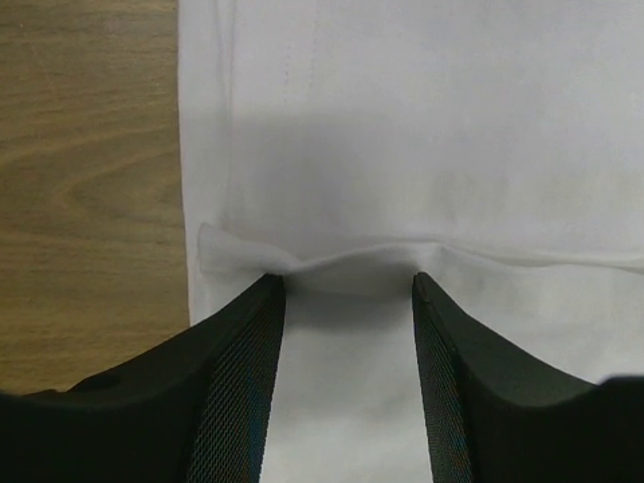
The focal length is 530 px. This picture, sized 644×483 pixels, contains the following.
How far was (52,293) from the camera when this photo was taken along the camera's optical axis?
16.2cm

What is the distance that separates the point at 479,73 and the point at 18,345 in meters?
0.158

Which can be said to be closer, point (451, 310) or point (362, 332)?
point (451, 310)

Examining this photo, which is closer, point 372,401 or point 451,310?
point 451,310

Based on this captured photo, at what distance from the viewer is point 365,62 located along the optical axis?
0.426 ft

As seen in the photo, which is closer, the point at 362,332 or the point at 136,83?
the point at 136,83

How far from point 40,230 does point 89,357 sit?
0.044 m

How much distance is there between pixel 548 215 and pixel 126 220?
11.9cm

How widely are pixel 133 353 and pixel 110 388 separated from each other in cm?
10.3

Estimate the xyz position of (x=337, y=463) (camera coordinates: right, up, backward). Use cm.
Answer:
(0.6, -7.7, -18.6)

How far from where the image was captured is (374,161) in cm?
13.9

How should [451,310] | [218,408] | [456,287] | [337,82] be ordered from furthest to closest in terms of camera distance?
[456,287] > [337,82] > [451,310] > [218,408]

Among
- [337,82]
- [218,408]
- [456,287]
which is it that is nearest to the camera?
[218,408]

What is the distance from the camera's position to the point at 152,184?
0.147 meters

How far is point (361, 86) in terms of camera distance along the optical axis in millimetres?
132

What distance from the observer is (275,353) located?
130 mm

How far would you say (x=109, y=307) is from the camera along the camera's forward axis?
0.164 meters

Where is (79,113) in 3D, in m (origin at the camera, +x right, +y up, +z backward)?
(-0.063, 0.033, -0.140)

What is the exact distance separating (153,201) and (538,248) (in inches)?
4.34

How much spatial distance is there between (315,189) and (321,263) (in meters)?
0.022

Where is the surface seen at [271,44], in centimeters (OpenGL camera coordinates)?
(-1.2, 4.9, -12.9)

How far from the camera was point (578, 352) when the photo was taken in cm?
16.1

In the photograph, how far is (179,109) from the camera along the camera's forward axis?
0.452ft
